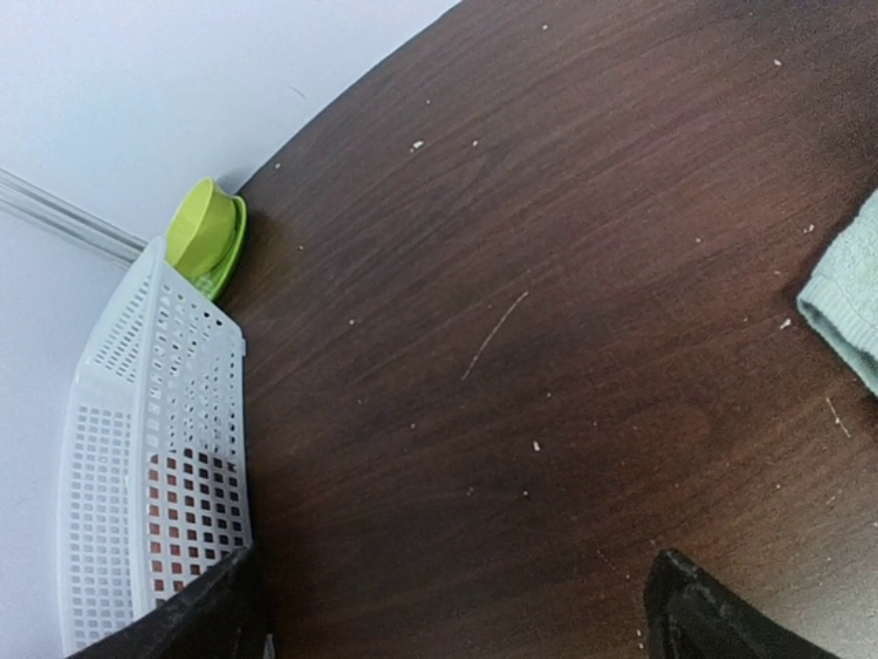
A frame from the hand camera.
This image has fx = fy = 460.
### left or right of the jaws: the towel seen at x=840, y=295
Right, judging by the image.

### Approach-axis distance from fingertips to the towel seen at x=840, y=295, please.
66 millimeters forward.

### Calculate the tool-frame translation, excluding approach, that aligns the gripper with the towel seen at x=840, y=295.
Go 146 millimeters right and 49 millimeters up.

